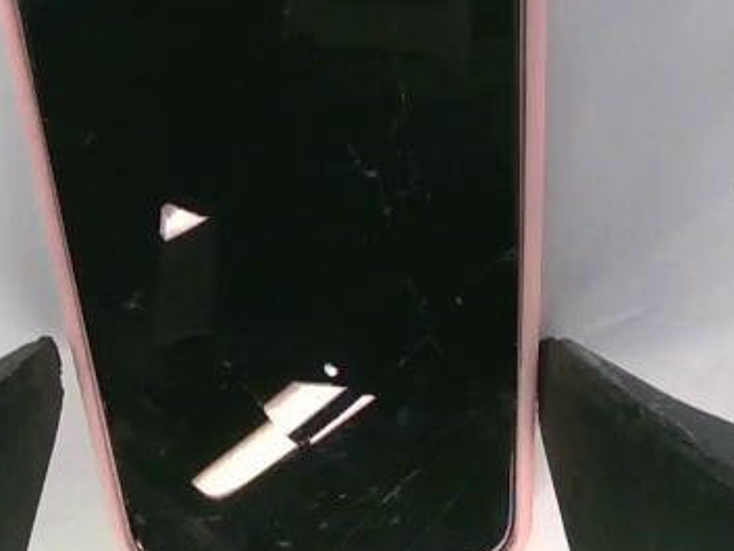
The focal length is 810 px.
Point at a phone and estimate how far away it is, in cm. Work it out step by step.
Pixel: (277, 73)
Edges: (44, 171), (541, 171)
Size in pixels = 541 - 44 = 497 px
Physical size ≈ 8.1 cm
Distance from the camera = focal length · physical size / size in pixels = 810 · 8.1 / 497 = 13.2 cm
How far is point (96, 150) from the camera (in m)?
0.131
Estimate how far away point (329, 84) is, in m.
0.124
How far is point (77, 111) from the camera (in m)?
0.129
